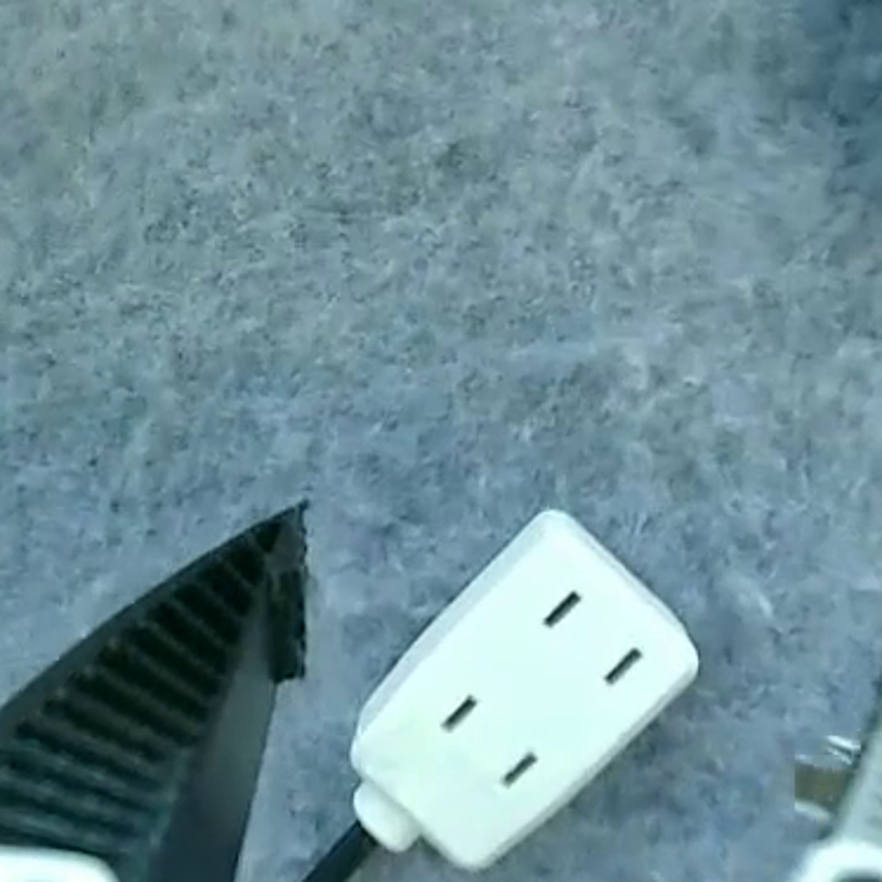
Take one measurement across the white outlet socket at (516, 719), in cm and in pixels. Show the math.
Physical size ≈ 3.2 cm
Opposite edges: (426, 631), (583, 784)
Size in the image = sqrt((583 - 426)^2 + (784 - 631)^2) = 219 px
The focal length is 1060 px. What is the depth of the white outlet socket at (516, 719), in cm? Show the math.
Distance from the camera = focal length * physical size / size in the image = 1060 * 3.2 / 219 = 15.5 cm
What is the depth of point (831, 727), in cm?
16.3
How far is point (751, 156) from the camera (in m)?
0.158
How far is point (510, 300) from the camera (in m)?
0.165
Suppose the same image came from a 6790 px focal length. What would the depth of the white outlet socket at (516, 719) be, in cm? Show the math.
Distance from the camera = focal length * physical size / size in the image = 6790 * 3.2 / 219 = 99.2 cm
